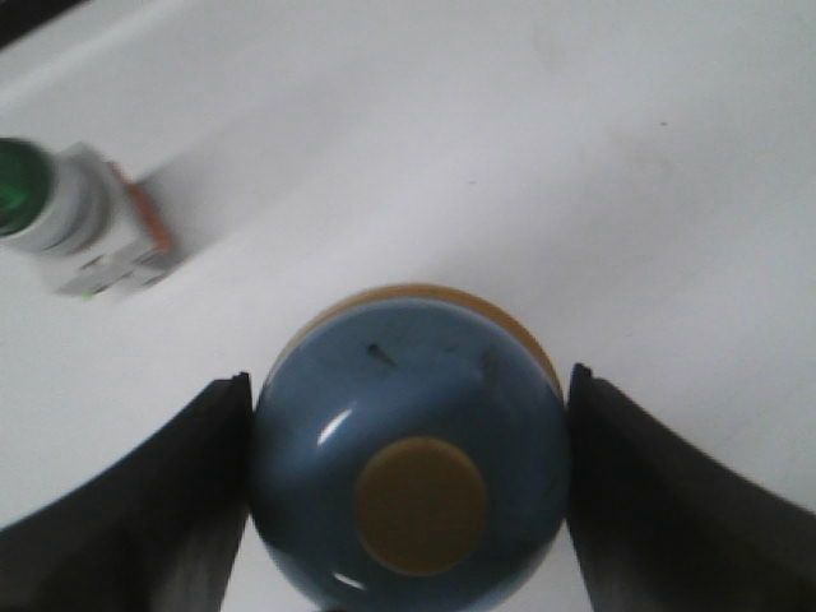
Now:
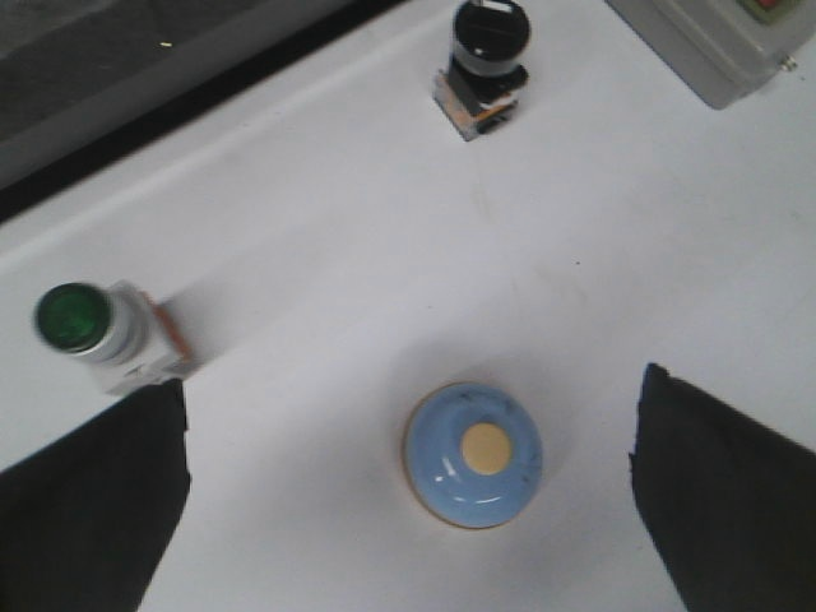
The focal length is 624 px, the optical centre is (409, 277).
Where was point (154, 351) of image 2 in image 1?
[118, 237]
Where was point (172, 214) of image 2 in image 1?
[144, 67]
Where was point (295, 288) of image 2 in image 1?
[302, 161]
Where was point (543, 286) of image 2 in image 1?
[617, 154]
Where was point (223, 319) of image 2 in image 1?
[215, 200]
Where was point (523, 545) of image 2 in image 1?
hidden
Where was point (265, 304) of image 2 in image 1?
[266, 180]
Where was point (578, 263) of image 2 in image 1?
[663, 124]
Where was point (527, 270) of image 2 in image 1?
[596, 135]
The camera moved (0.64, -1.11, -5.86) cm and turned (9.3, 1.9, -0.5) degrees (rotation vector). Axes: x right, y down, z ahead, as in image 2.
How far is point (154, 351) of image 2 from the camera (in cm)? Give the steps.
In image 1: (118, 237)
Lens distortion: small
With the camera's turn undone = (118, 237) rotated by (-9.3, -1.9, 0.5) degrees = (92, 336)
Shift in x = 92 - 154 = -62 px
Pixels from centre = 92 - 409 = -317 px
Depth = (focal length · move right - pixels from centre · move ahead) / shift = (624 · 0.64 - (-317) · (-5.86)) / (-62) = (399.36 - 1857.62) / (-62) = -1458.26 / (-62) = 23.5 cm
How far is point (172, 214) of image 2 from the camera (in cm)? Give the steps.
In image 1: (144, 67)
Lens distortion: small
With the camera's turn undone = (144, 67) rotated by (-9.3, -1.9, 0.5) degrees = (132, 170)
Shift in y = 170 - 214 = -44 px
Pixels from centre = 170 - 277 = -107 px
Depth = (focal length · move down - pixels from centre · move ahead) / shift = (624 · (-1.11) - (-107) · (-5.86)) / (-44) = (-692.64 - 627.02) / (-44) = -1319.66 / (-44) = 30.0 cm
